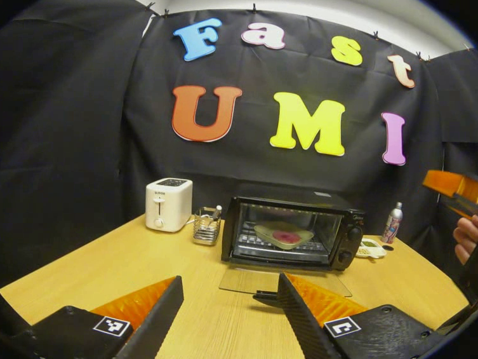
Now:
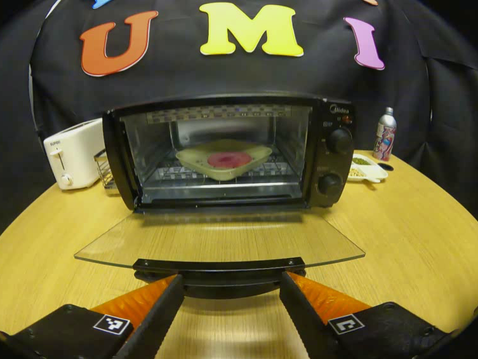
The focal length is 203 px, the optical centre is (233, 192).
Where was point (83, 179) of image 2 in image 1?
[173, 226]
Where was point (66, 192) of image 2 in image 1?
[152, 230]
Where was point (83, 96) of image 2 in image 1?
[167, 150]
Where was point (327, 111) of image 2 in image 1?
[351, 218]
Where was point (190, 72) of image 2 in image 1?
[261, 160]
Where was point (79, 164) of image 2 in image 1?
[173, 214]
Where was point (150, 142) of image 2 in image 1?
[242, 217]
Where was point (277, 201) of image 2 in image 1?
[312, 264]
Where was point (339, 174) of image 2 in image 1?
[351, 251]
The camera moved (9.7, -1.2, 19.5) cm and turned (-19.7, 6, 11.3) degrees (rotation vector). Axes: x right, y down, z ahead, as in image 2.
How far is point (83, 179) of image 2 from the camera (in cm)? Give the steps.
Match in image 1: (173, 226)
Lens distortion: too large to triangulate
Depth ≈ 35.5 cm
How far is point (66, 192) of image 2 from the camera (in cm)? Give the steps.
Match in image 1: (152, 230)
Lens distortion: too large to triangulate
Depth ≈ 36.2 cm
